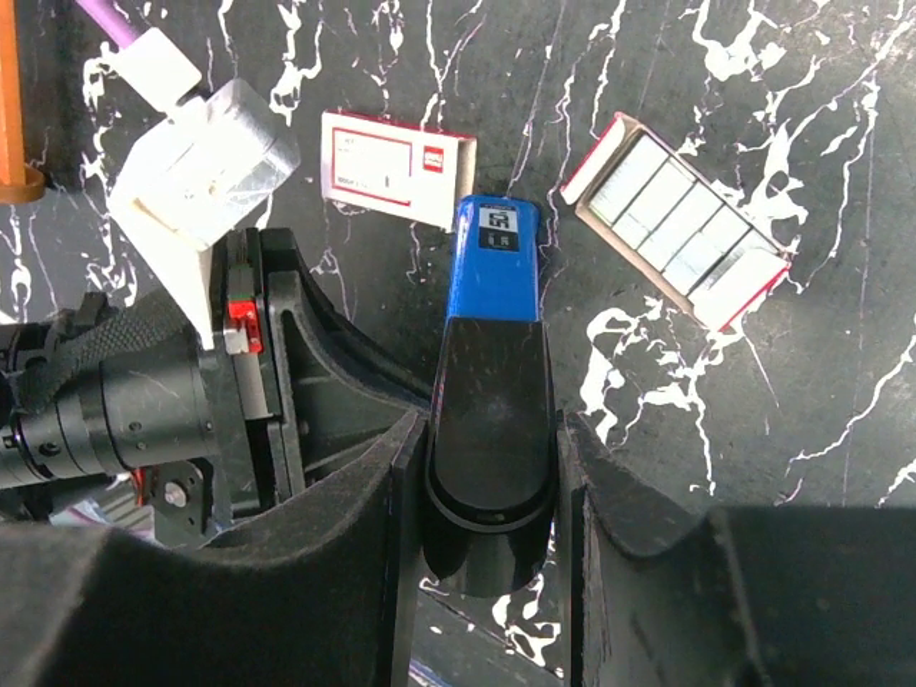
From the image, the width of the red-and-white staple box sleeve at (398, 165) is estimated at 3.7 cm.
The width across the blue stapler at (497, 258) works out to 2.6 cm.
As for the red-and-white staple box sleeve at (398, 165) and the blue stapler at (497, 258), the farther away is the red-and-white staple box sleeve.
